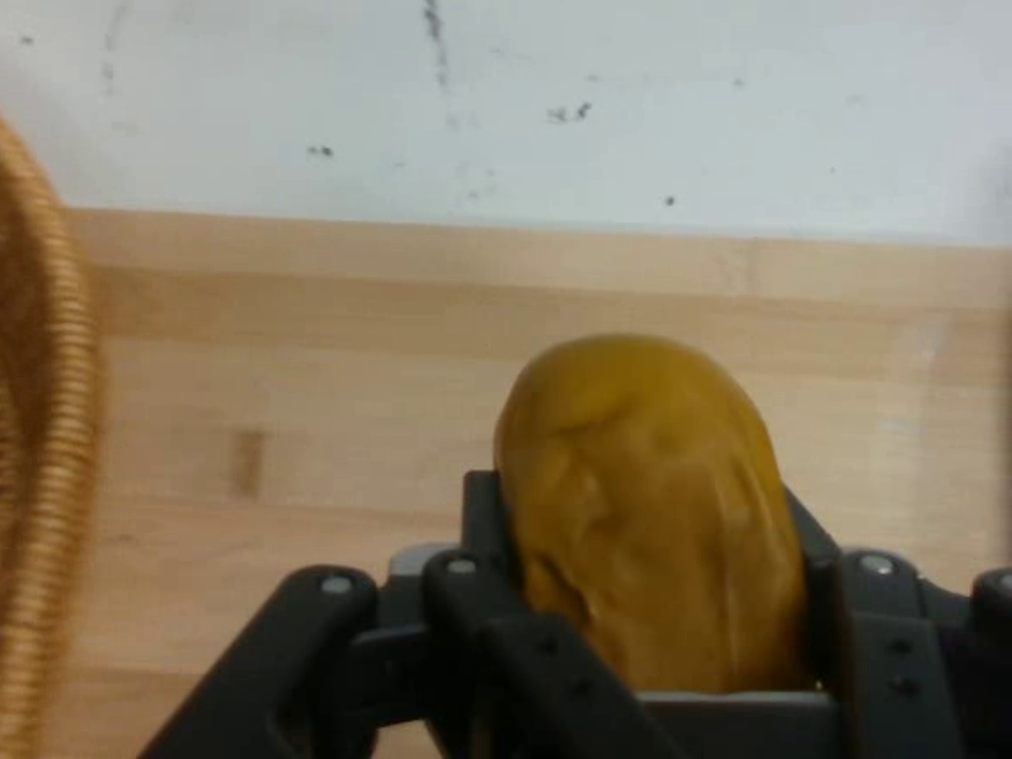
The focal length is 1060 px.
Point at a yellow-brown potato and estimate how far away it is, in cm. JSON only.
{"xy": [649, 512], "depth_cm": 14.2}
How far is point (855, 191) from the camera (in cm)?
32.8
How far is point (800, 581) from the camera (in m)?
0.142
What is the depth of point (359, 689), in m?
0.129
